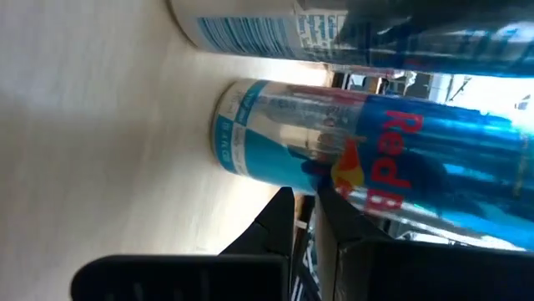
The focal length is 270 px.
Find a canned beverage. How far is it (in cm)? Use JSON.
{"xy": [425, 161], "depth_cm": 9.7}
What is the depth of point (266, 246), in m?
0.060
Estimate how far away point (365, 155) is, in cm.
10.5
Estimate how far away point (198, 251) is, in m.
0.152
